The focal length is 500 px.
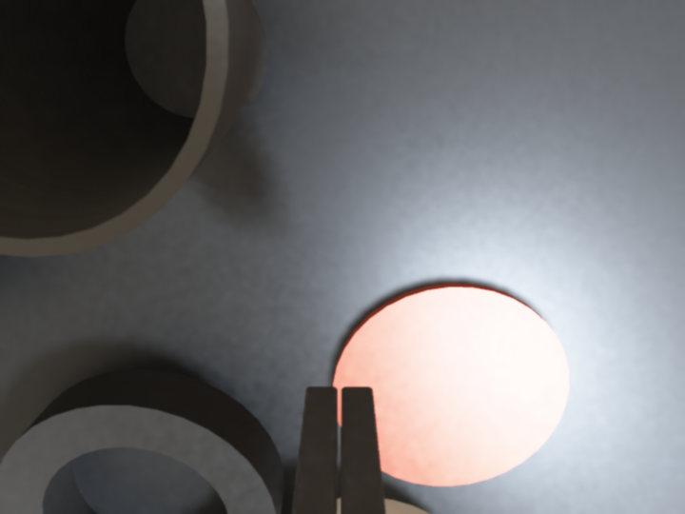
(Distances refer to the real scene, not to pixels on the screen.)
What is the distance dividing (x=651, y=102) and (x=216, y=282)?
0.17 metres

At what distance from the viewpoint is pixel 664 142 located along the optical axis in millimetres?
173

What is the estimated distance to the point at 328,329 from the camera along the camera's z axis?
20.0 cm

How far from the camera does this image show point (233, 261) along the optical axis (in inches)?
7.50

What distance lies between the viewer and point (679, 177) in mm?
177

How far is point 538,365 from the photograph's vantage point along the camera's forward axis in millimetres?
200

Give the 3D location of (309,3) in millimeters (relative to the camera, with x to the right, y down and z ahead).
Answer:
(-10, -80, 160)

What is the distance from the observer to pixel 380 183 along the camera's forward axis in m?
0.18

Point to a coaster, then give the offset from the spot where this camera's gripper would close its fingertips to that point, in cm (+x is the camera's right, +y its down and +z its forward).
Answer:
[457,382], offset (4.7, 0.9, 7.0)

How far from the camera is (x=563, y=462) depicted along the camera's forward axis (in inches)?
8.70

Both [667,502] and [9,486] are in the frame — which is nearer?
[9,486]

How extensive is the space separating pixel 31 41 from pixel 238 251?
9.2 centimetres

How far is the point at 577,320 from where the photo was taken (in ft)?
0.65

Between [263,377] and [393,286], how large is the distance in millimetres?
66

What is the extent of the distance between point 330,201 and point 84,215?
103mm

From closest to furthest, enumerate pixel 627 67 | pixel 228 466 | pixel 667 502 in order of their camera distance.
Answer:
pixel 627 67 < pixel 228 466 < pixel 667 502

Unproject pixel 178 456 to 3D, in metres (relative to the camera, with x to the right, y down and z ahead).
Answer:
(-0.063, 0.076, 0.193)

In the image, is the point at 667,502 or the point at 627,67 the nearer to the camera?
the point at 627,67
